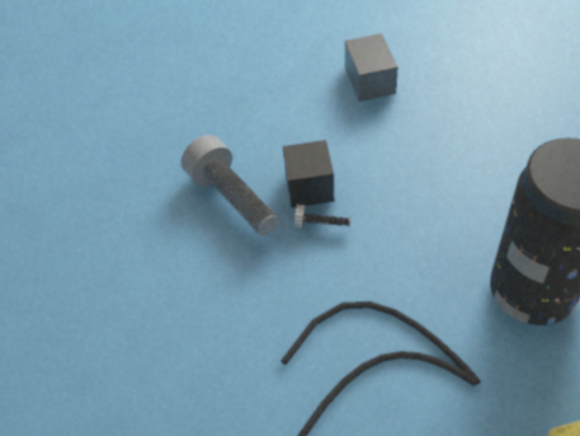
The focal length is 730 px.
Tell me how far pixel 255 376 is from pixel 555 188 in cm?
23.1

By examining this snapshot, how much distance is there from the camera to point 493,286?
510 mm

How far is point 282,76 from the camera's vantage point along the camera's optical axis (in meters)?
0.670

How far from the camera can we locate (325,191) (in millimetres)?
569

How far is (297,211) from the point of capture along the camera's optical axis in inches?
21.80

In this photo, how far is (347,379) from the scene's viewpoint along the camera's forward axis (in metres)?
0.486

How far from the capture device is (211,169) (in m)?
0.574

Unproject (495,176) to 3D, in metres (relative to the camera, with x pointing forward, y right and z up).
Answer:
(0.586, 0.167, 0.034)

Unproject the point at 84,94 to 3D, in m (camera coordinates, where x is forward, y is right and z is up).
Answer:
(0.671, -0.186, 0.112)

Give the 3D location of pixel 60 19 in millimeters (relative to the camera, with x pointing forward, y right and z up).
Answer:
(738, -228, 197)

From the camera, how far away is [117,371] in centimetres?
50.7

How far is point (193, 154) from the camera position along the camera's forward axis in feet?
1.880

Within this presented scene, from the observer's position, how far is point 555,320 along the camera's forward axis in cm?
49.5
